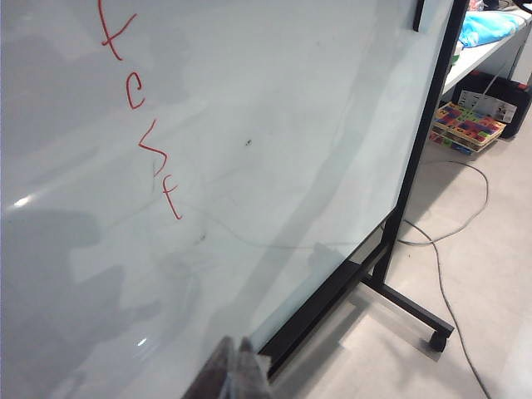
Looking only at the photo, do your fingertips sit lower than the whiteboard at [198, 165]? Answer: Yes.
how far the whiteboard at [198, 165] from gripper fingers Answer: 0.287 m.
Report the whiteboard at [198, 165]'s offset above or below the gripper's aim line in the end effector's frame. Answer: Down: 0.068 m.
